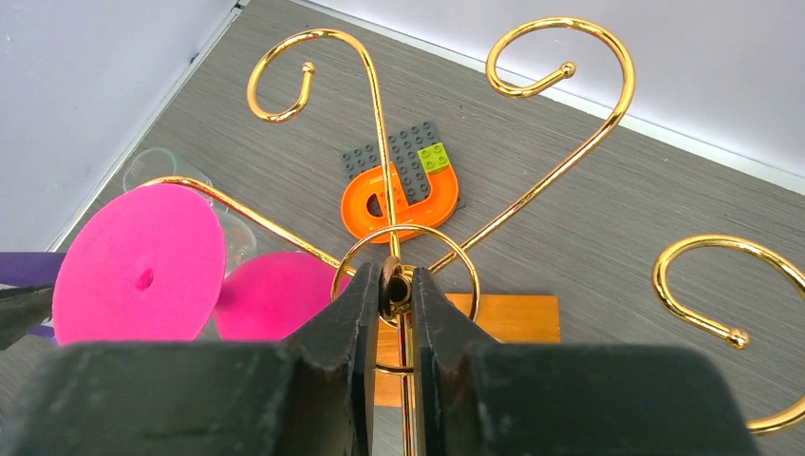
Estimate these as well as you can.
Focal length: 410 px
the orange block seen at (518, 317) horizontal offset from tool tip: Right 12.2 cm.
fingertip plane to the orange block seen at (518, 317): 12.1 cm.
